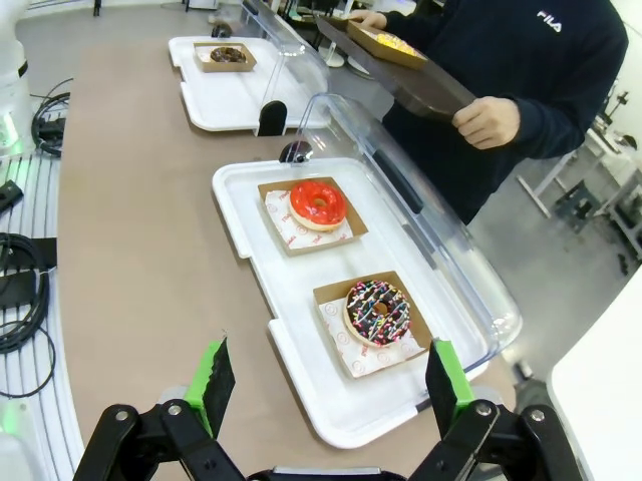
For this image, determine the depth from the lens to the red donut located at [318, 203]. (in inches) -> 22.4 in.
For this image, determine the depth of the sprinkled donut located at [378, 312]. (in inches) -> 18.6 in.
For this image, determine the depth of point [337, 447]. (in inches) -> 15.2 in.
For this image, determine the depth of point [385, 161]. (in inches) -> 15.8 in.
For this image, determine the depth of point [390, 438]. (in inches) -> 16.1 in.
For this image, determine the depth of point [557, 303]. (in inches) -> 85.6 in.
